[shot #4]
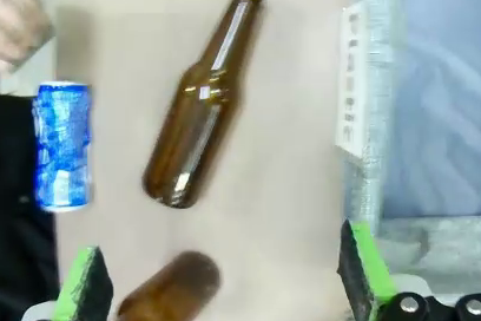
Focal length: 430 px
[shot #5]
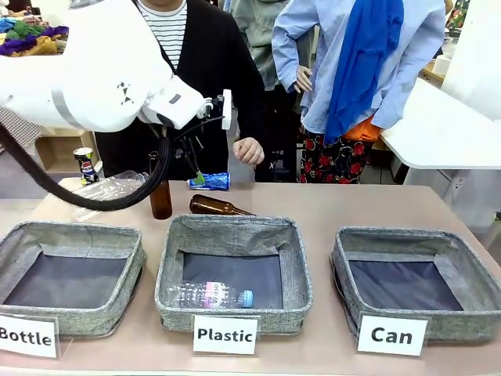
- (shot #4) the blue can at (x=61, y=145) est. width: 2 inches
